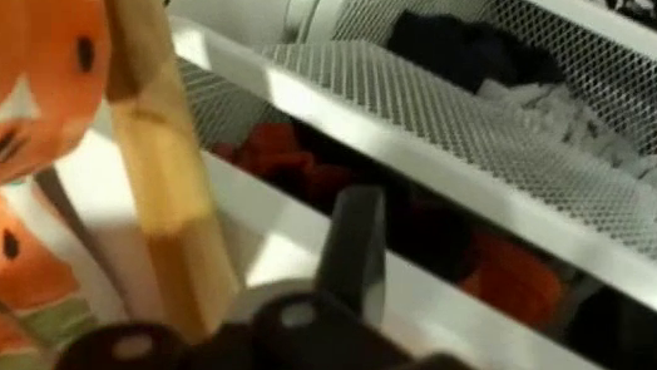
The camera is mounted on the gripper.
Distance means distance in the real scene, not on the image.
pixel x=326, y=282–pixel x=640, y=15 distance - 20 inches.
pixel x=296, y=29 camera distance - 19 inches.
closer to viewer pixel x=335, y=271 vs pixel x=237, y=139 - Pixel x=335, y=271.
distance between pixel x=345, y=284 and pixel x=237, y=139 - 11 inches.
pixel x=640, y=15 camera range - 23 inches.
lens-to-pixel x=326, y=282 distance - 5 inches.
Euclidean distance pixel x=296, y=29 to pixel x=329, y=353 - 15 inches.
depth at pixel x=345, y=284 - 5 inches.
